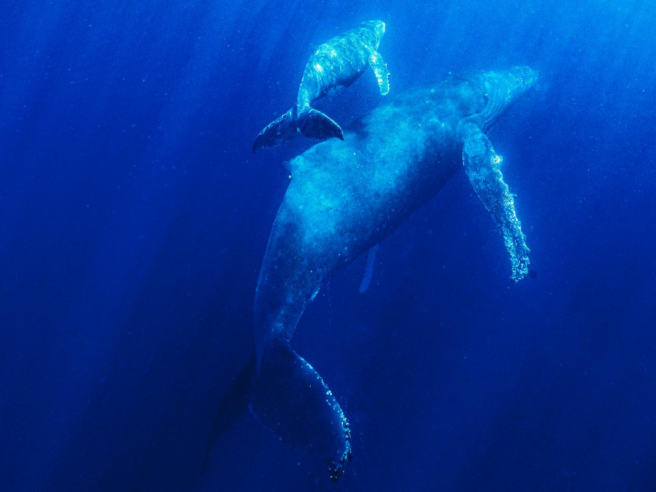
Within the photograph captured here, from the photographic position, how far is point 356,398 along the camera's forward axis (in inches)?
325

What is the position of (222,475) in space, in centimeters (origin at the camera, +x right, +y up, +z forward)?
(-206, -454, 811)

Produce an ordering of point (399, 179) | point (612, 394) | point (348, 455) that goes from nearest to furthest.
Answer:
point (348, 455) < point (399, 179) < point (612, 394)

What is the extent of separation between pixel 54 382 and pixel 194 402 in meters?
3.34

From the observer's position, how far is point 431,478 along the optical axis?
331 inches

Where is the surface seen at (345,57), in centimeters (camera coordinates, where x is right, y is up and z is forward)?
(31, 321, 683)

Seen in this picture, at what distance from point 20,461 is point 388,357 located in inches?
306

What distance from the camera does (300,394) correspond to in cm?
503

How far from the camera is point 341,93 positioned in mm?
8996

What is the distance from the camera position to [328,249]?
5466 millimetres

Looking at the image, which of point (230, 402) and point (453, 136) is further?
point (453, 136)

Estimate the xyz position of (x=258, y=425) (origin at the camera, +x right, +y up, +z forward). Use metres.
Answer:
(-1.37, -3.62, 8.21)

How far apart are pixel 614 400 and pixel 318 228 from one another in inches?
348

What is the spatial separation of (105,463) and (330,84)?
8357 millimetres

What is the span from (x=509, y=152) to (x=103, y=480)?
1139 centimetres

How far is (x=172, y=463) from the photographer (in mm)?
8008

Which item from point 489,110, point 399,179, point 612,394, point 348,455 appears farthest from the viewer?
point 612,394

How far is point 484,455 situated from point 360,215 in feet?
21.3

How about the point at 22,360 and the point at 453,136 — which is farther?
the point at 22,360

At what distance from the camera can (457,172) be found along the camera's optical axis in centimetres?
771

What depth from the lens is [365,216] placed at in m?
5.71

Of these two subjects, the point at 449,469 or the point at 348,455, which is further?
the point at 449,469

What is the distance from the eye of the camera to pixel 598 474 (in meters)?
8.80
